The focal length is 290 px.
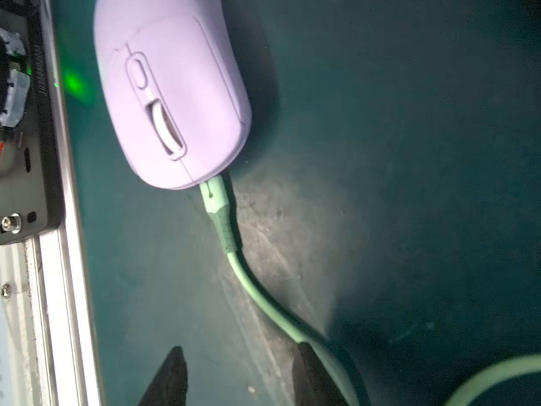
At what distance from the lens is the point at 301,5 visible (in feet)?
0.39

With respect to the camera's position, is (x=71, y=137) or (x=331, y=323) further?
(x=71, y=137)

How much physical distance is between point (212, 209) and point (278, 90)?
0.05 metres

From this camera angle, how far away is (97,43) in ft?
0.37

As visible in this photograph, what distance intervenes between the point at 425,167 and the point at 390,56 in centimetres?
3.9

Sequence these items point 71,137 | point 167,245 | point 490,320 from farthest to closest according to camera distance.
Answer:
point 71,137, point 167,245, point 490,320

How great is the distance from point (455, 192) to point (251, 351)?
9.4 centimetres

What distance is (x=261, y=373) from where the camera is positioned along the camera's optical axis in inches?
4.78

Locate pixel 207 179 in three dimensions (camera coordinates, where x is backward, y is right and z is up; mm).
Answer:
(-116, -26, 9)

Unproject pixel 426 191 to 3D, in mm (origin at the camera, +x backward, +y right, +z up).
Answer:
(-104, 51, 4)

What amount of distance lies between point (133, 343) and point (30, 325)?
92 mm

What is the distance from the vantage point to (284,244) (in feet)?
0.39

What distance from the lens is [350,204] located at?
11.2 centimetres

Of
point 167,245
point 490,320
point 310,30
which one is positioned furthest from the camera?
point 167,245

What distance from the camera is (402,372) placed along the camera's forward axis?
0.345 ft

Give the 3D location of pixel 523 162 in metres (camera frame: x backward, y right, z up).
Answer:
(-0.097, 0.074, 0.011)

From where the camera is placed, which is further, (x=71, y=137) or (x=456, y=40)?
(x=71, y=137)

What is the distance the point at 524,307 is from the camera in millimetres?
96

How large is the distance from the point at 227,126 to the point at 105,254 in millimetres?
105

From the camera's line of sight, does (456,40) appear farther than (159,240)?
No

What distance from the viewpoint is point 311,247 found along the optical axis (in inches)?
4.55

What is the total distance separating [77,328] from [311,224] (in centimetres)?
15.2

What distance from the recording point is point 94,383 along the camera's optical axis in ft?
0.51
